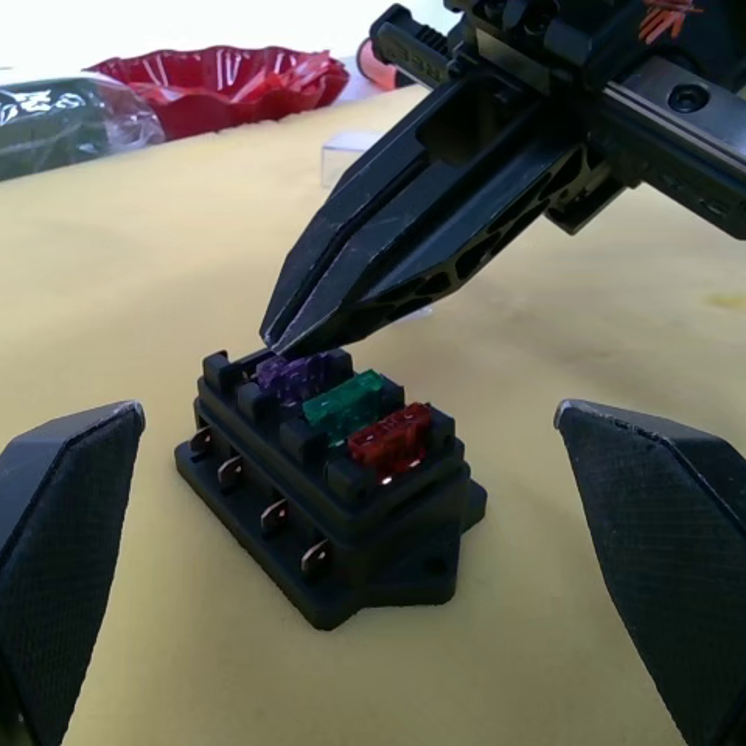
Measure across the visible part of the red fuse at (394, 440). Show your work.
Real size ≈ 1.2 cm
Edges: (383, 418), (408, 468)
Size in the image = sqrt((408 - 383)^2 + (468 - 418)^2) = 56 px
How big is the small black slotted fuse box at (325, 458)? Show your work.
Real size ≈ 7.3 cm
Edges: (239, 359), (449, 599)
Size in the image = sqrt((449 - 239)^2 + (599 - 359)^2) = 319 px
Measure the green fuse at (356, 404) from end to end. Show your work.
Real size ≈ 1.6 cm
Edges: (316, 425), (380, 393)
Size in the image = sqrt((380 - 316)^2 + (425 - 393)^2) = 72 px
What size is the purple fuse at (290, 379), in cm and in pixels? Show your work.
Real size ≈ 1.7 cm
Edges: (258, 382), (328, 377)
Size in the image = sqrt((328 - 258)^2 + (382 - 377)^2) = 70 px
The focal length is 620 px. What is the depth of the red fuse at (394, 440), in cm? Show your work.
Depth = focal length * real size / size in the image = 620 * 1.2 / 56 = 13.3 cm
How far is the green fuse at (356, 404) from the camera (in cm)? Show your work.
Depth = focal length * real size / size in the image = 620 * 1.6 / 72 = 13.8 cm
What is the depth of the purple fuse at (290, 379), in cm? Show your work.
Depth = focal length * real size / size in the image = 620 * 1.7 / 70 = 15.1 cm
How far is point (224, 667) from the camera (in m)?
0.12
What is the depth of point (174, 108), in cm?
47.9
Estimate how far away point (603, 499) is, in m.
0.09
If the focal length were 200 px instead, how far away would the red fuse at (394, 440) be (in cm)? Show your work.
Depth = focal length * real size / size in the image = 200 * 1.2 / 56 = 4.3 cm
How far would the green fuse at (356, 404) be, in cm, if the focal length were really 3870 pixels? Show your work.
Depth = focal length * real size / size in the image = 3870 * 1.6 / 72 = 86.0 cm
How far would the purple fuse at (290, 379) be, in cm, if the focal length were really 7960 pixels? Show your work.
Depth = focal length * real size / size in the image = 7960 * 1.7 / 70 = 193.3 cm
